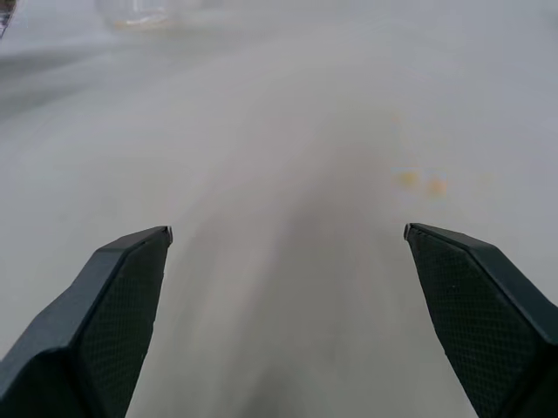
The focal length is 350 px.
What's the distance from my viewpoint to pixel column 258, row 336?
124 mm.
Depth reading at pixel column 467, row 390?
71 mm.
What's the depth to pixel column 444, row 345?
80 mm.
what depth is pixel column 435, row 294 at
86 mm.
Please compute the straight-line distance between pixel column 477, row 244 and pixel column 435, row 294.
17 mm.
Which has the larger depth value, pixel column 257, row 313 or pixel column 477, row 244?
Pixel column 257, row 313.
